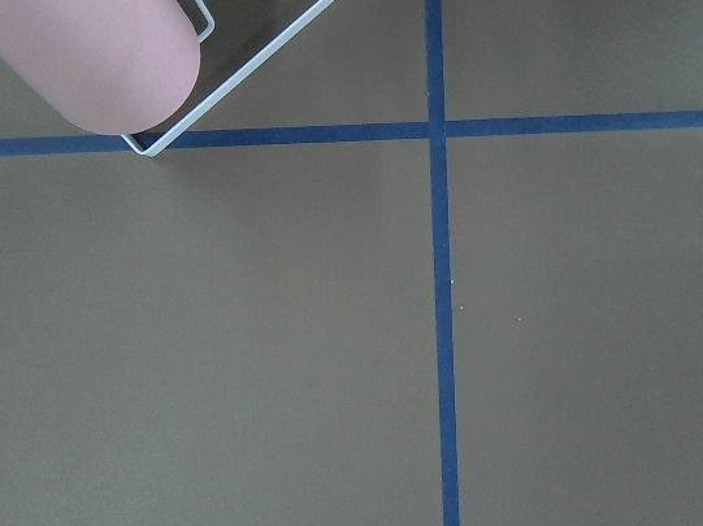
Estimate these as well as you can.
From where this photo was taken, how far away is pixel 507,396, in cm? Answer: 36.4 centimeters.
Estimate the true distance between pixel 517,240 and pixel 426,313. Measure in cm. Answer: 7.0 centimeters.
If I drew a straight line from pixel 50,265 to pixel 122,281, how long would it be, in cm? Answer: 4.4 centimeters.
